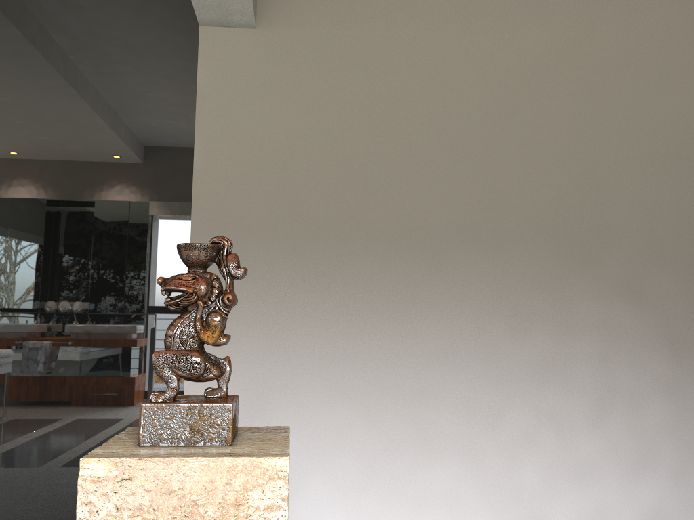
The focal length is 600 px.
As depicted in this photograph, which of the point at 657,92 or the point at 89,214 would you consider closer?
the point at 89,214

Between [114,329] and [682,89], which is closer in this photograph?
[114,329]

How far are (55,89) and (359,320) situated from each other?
1.76 meters

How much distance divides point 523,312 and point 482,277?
0.83 ft

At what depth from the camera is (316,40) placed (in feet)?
9.56

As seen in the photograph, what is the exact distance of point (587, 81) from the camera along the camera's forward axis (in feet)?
9.90

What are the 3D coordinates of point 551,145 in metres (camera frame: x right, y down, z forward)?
(1.01, -0.54, 2.96)

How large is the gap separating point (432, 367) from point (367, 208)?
0.80m

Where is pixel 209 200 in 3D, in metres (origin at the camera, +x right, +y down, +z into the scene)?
(-0.64, -0.25, 2.78)

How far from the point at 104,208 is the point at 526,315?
202 cm

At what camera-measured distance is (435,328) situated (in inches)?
110

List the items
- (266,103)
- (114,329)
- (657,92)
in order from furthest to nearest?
1. (657,92)
2. (266,103)
3. (114,329)

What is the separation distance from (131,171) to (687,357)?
2.78m

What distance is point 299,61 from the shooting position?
289cm

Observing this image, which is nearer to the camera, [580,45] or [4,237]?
[4,237]

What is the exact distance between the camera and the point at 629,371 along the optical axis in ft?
9.41

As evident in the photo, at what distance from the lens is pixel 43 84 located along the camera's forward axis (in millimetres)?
2770

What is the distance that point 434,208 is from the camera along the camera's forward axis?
113 inches

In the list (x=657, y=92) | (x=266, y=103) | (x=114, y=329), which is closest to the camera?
(x=114, y=329)

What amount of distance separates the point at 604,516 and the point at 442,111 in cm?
205

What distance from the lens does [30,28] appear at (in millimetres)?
2795

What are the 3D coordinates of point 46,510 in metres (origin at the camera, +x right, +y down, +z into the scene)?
(-1.28, 1.10, 2.57)

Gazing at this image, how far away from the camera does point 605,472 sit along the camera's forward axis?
280 centimetres
